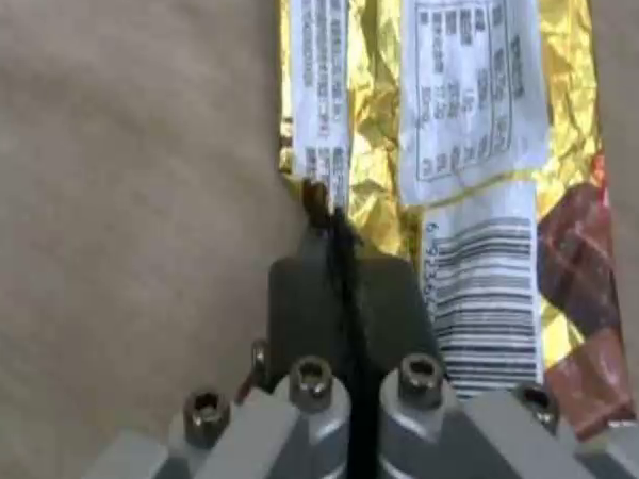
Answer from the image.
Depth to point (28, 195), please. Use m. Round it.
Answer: Roughly 0.13m
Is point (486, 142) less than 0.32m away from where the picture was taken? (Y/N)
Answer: Y
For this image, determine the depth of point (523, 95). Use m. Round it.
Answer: Roughly 0.15m
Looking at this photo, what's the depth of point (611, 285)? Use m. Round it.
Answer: Roughly 0.15m
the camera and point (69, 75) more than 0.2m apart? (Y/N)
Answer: N
